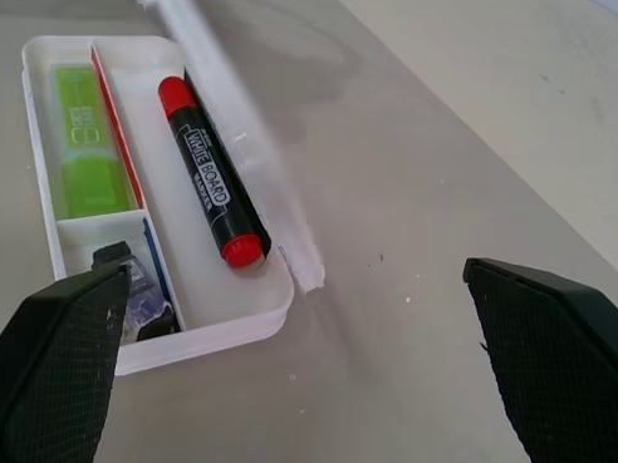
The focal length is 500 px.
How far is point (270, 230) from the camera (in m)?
0.231
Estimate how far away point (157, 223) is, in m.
0.228
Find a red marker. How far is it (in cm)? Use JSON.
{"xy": [210, 190], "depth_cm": 22.7}
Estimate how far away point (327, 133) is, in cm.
29.4
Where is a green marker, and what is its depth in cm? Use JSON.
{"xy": [87, 139], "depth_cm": 23.6}
